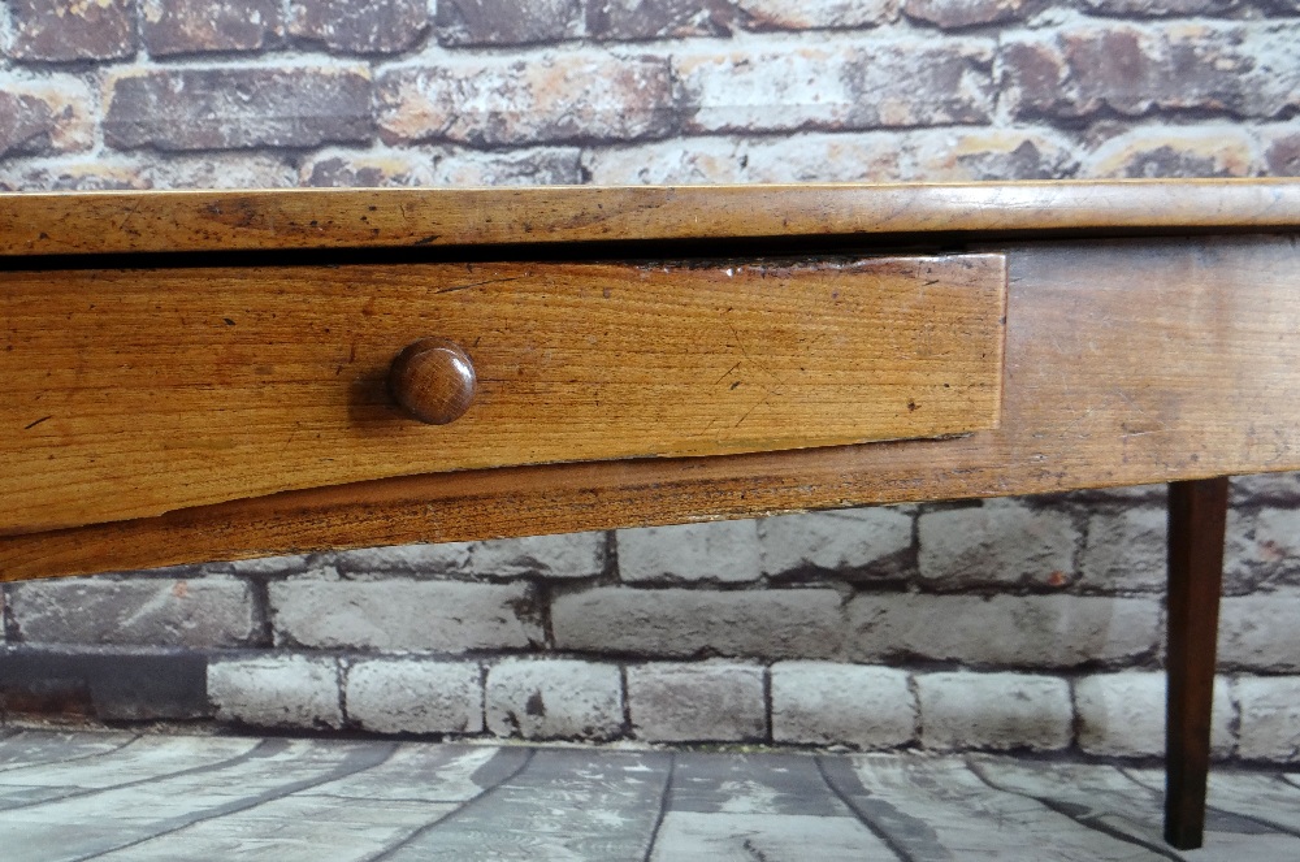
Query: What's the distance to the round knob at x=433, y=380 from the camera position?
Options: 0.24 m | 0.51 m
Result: 0.51 m
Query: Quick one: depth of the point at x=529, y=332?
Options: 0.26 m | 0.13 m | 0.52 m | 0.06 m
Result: 0.52 m
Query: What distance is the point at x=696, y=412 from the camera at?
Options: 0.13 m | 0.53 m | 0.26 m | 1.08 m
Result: 0.53 m
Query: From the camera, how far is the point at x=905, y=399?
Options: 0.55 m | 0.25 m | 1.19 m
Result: 0.55 m
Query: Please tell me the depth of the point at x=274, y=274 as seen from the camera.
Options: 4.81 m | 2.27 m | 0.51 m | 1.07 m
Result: 0.51 m
